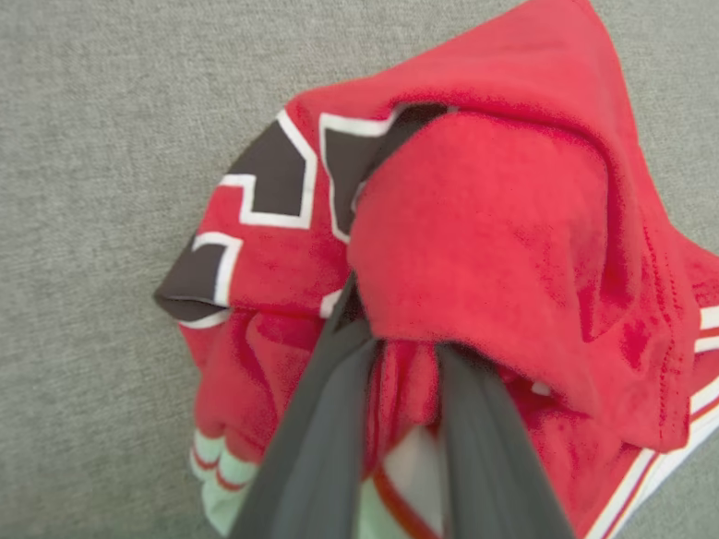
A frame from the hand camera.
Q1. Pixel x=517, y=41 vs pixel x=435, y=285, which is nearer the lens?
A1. pixel x=435, y=285

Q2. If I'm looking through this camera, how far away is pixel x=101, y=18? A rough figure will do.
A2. 0.14 meters

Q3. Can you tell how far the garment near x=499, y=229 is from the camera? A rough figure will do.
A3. 0.08 meters

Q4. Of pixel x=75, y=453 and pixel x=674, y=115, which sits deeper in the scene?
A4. pixel x=674, y=115

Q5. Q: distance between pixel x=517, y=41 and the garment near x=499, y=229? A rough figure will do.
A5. 0.08 meters

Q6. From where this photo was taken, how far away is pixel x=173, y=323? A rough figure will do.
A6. 0.13 meters

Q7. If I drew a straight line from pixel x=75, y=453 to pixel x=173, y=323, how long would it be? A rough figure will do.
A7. 0.04 meters

